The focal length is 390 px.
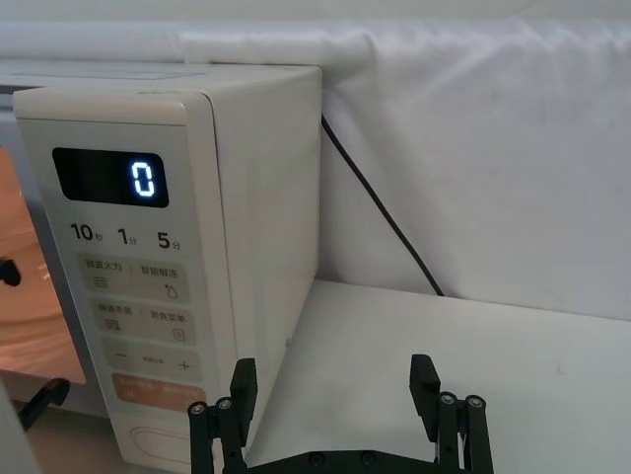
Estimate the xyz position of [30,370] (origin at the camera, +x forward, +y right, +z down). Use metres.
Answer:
(0.295, -0.221, 0.098)

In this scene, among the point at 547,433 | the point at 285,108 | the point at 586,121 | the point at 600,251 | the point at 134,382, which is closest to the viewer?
the point at 134,382

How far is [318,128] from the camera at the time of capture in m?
0.41

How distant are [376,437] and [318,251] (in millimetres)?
250

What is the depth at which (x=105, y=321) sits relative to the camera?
0.21 meters

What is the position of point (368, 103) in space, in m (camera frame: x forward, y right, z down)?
(0.401, 0.051, -0.145)

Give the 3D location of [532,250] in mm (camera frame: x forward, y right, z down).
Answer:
(428, 238, 8)

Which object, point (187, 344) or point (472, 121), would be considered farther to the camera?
point (472, 121)

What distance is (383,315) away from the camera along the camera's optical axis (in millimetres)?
450

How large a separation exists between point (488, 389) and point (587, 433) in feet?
0.25

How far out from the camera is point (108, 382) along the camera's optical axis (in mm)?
229

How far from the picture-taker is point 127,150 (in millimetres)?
161

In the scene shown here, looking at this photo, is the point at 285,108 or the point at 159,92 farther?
the point at 285,108

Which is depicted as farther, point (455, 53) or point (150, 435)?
point (455, 53)

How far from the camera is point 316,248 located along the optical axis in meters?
0.48

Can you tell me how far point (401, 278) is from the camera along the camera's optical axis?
0.49 metres

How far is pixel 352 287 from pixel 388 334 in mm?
98

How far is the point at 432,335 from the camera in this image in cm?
41.8

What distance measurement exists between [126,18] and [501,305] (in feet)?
1.82

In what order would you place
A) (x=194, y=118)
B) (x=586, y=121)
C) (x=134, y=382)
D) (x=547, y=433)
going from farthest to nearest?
1. (x=586, y=121)
2. (x=547, y=433)
3. (x=134, y=382)
4. (x=194, y=118)

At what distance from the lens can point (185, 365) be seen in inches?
8.30

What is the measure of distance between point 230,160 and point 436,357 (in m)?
0.30

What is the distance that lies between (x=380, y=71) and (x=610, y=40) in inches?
7.68
